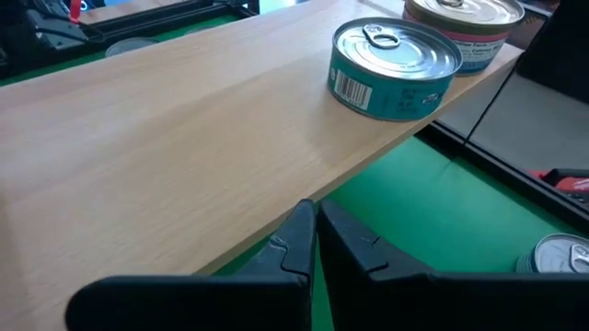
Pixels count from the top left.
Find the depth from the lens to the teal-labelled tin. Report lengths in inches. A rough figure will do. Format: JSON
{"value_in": 7}
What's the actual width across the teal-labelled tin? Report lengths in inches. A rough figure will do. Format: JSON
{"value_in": 3}
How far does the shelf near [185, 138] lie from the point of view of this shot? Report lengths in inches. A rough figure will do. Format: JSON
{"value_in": 7}
